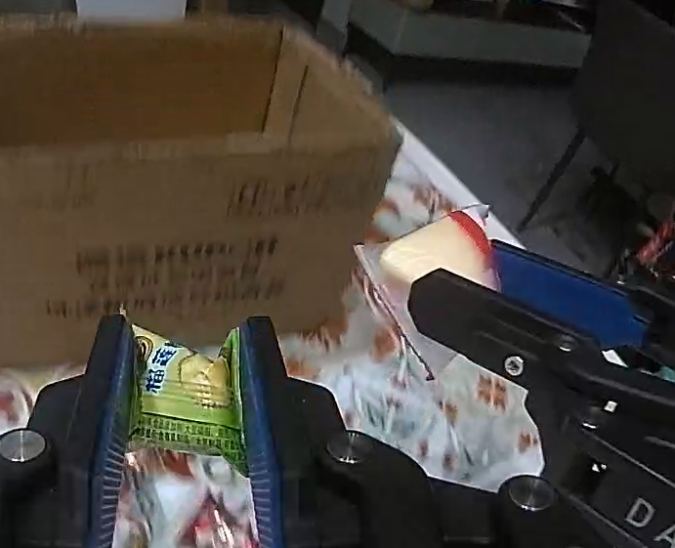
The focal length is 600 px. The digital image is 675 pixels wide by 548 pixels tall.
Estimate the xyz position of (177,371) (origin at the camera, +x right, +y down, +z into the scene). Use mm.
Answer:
(-31, 20, 117)

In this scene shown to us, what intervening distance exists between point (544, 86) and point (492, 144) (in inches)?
40.66

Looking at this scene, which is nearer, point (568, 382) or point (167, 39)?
point (568, 382)

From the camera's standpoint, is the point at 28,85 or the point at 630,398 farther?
the point at 28,85

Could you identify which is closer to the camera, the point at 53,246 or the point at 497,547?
the point at 497,547

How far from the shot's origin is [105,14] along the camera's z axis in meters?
1.30

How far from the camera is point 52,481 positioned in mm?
72

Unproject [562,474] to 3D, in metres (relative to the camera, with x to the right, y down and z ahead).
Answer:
(0.045, 0.039, 0.108)

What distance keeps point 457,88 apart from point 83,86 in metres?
2.64

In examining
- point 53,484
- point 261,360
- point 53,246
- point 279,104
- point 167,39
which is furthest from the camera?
point 279,104

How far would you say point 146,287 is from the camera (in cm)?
29.1

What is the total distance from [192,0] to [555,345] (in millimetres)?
1569

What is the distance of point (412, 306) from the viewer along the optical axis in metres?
0.16

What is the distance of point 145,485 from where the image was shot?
0.28 meters

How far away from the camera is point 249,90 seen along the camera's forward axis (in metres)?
0.40

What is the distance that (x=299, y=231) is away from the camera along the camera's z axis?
311mm

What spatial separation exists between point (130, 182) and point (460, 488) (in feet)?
0.66

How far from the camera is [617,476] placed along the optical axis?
9.8 cm

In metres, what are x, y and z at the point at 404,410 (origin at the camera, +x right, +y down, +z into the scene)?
(0.045, 0.086, 0.372)

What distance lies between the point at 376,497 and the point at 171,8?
5.079ft

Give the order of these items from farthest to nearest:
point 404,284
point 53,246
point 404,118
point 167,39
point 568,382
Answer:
1. point 404,118
2. point 167,39
3. point 53,246
4. point 404,284
5. point 568,382

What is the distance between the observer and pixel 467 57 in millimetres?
2562

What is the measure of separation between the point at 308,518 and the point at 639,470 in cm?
6.4
